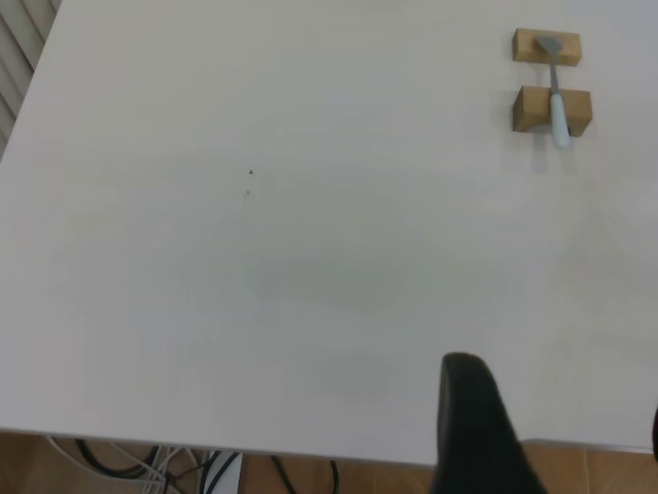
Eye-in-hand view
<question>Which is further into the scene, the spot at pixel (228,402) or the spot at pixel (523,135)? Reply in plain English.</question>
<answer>The spot at pixel (523,135) is more distant.</answer>
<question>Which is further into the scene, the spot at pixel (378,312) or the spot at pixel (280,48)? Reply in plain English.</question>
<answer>The spot at pixel (280,48) is more distant.</answer>
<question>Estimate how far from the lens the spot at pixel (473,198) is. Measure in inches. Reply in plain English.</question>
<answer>Somewhere near 22.0 inches.</answer>
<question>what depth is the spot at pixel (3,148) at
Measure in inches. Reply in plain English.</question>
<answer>24.5 inches, roughly.</answer>
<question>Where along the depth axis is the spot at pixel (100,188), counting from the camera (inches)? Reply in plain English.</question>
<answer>That's 21.8 inches.</answer>
